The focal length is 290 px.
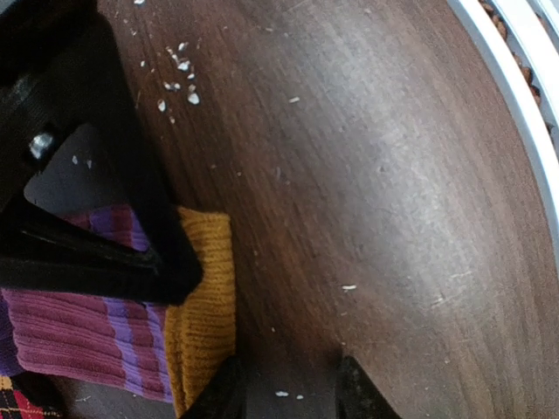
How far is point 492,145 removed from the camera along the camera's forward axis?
8.6cm

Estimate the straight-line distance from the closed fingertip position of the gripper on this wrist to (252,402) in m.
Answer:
0.029

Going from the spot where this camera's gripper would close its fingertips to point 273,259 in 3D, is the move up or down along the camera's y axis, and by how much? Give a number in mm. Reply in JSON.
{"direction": "up", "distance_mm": 39}

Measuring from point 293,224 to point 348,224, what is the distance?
0.058ft

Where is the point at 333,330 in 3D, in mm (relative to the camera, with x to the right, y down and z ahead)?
(16, 39, 97)

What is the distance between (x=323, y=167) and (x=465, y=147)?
0.051m

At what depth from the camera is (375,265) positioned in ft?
0.308

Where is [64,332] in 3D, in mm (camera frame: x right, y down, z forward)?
(-101, 51, 100)

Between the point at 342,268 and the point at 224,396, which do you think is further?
the point at 342,268

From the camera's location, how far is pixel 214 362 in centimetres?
9.1

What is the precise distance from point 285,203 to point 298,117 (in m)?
0.029

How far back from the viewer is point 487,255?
0.293ft

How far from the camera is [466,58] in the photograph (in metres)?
0.084

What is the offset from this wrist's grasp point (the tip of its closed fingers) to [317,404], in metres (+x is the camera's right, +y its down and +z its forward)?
(0.011, 0.021, 0.008)

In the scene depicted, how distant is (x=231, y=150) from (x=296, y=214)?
0.031 meters

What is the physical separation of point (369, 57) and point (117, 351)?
0.490 ft

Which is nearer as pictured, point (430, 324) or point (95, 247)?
point (95, 247)

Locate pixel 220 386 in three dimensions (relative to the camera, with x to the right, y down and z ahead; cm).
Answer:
(-1.9, 4.7, 7.2)

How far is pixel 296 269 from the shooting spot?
0.317 feet

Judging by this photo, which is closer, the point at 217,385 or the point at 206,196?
the point at 217,385

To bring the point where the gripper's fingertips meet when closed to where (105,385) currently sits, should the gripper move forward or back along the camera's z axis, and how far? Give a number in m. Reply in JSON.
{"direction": "forward", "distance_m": 0.019}

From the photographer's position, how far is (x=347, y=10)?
87mm

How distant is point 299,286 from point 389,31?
9.6 centimetres

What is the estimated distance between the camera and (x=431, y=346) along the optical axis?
0.094m

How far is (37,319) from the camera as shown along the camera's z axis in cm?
9.8
